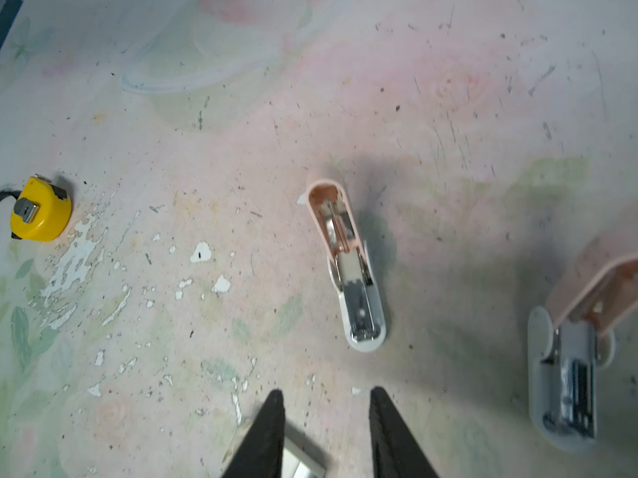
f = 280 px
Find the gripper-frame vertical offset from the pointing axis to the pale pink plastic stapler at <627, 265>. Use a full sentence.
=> Viewed through the wrist-mounted camera, the pale pink plastic stapler at <627, 265> is displaced vertically from the gripper's boresight by 3.0 cm up.
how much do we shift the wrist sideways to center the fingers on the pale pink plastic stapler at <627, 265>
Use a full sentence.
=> Centering the tool tip on the pale pink plastic stapler at <627, 265> calls for a sideways translation of 12.6 cm to the right.
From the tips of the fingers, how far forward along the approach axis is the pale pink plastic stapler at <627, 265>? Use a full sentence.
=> The approach-axis offset between the TCP and the pale pink plastic stapler at <627, 265> is 3.4 cm.
